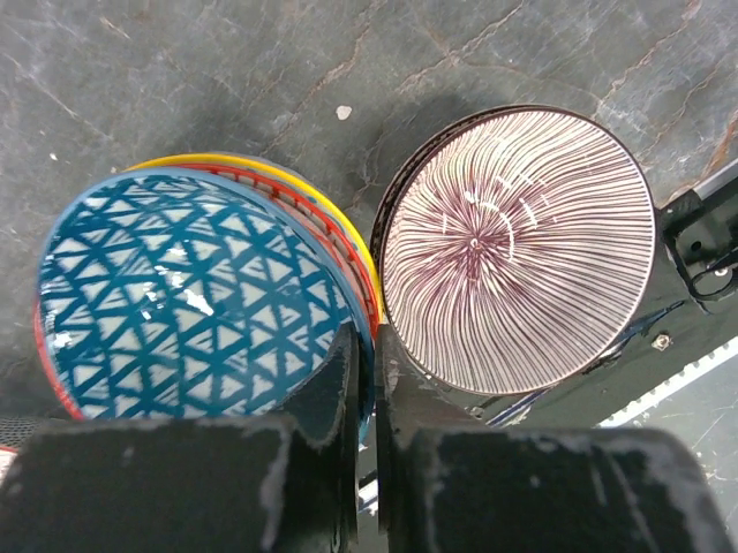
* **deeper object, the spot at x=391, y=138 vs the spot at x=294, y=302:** The spot at x=391, y=138.
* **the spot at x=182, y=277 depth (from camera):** 177 millimeters.
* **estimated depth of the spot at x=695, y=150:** 240 millimeters.
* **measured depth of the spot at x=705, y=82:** 226 millimeters.
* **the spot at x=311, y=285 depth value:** 171 millimeters.
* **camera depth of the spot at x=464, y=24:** 203 millimeters.
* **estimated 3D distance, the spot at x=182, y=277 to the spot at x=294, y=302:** 46 millimeters.
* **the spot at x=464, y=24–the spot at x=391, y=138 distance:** 60 millimeters.
